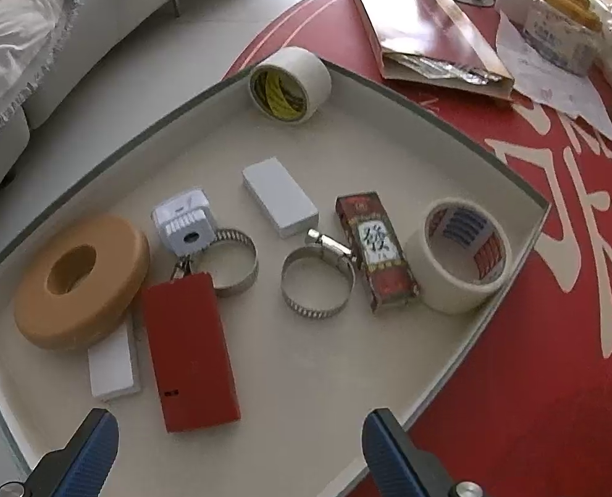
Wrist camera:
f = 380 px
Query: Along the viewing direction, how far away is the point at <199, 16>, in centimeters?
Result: 130.2 cm
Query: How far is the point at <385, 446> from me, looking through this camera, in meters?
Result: 0.089 m
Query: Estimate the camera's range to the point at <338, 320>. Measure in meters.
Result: 0.179 m
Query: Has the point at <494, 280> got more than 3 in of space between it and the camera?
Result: Yep
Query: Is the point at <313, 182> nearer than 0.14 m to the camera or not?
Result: Nope
